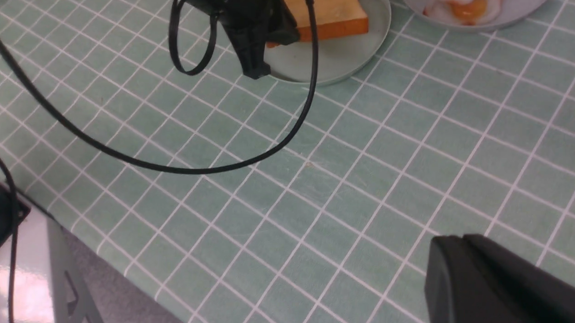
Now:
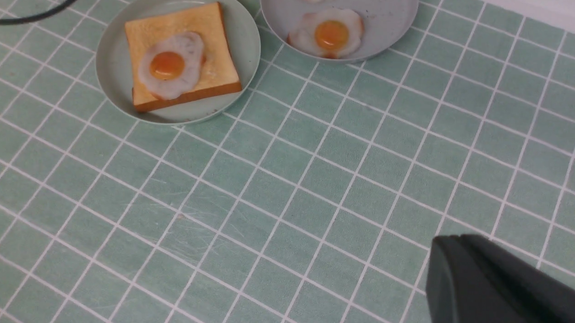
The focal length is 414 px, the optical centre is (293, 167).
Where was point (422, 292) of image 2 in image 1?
[554, 252]
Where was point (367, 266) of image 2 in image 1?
[493, 221]
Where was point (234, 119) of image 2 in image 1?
[360, 83]
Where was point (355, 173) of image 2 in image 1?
[484, 134]
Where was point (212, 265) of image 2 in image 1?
[336, 208]
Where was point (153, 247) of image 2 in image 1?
[284, 189]
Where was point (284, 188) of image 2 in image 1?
[408, 145]
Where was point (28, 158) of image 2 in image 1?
[184, 112]
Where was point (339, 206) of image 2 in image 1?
[465, 164]
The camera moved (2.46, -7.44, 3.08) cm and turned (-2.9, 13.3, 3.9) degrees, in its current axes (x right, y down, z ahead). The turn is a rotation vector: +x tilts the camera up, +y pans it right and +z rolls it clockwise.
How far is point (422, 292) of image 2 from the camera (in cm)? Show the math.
In image 1: (554, 252)
Lens distortion: small
With the camera's turn undone = (554, 252) rotated by (2.9, -13.3, -3.9) degrees = (437, 210)
Shift in y = 210 − 292 = -82 px
Pixels from centre = 210 − 167 = 43 px
Depth = (focal length × move down − pixels from centre × move ahead) ÷ shift = (414 × (-7.44) − 43 × 3.08) ÷ (-82) = (-3080.16 − 132.44) ÷ (-82) = -3212.6 ÷ (-82) = 39.2 cm
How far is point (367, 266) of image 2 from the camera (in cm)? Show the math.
In image 1: (493, 221)
Lens distortion: small
With the camera's turn undone = (493, 221) rotated by (2.9, -13.3, -3.9) degrees = (386, 187)
Shift in y = 187 − 266 = -79 px
Pixels from centre = 187 − 167 = 20 px
Depth = (focal length × move down − pixels from centre × move ahead) ÷ shift = (414 × (-7.44) − 20 × 3.08) ÷ (-79) = (-3080.16 − 61.6) ÷ (-79) = -3141.76 ÷ (-79) = 39.8 cm
